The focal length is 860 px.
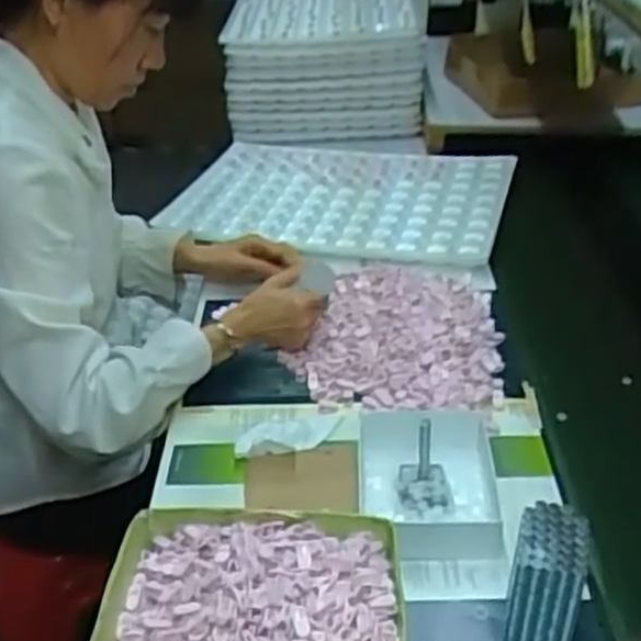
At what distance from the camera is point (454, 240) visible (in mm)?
1179

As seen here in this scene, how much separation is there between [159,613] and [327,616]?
136 mm

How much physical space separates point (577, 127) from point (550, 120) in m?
0.04

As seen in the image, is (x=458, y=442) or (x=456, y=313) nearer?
(x=458, y=442)

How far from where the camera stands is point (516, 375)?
988mm

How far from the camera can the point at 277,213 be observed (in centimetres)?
133.0

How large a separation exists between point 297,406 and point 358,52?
2.271ft

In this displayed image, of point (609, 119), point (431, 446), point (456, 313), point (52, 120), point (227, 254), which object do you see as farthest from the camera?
point (609, 119)

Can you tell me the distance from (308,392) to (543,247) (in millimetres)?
480

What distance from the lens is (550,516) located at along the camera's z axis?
25.71 inches

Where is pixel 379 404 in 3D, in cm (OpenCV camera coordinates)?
(6.4, 9.1, 93.2)

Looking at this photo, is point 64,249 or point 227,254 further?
point 227,254

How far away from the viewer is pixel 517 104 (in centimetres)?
135.6

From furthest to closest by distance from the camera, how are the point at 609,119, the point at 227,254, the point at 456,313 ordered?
the point at 609,119 > the point at 227,254 > the point at 456,313

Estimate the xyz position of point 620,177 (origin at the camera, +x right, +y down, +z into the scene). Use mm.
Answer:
(464, -221, 1333)

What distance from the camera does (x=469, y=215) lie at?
1216 millimetres

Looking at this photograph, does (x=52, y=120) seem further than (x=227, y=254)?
No

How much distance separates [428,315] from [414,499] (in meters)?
0.28

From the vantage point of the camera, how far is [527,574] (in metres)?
0.63

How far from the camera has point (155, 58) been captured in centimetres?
90.7

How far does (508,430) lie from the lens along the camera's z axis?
0.89 metres

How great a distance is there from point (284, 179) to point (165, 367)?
563 millimetres

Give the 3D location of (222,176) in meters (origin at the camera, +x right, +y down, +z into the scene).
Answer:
(-0.164, -0.240, 1.421)
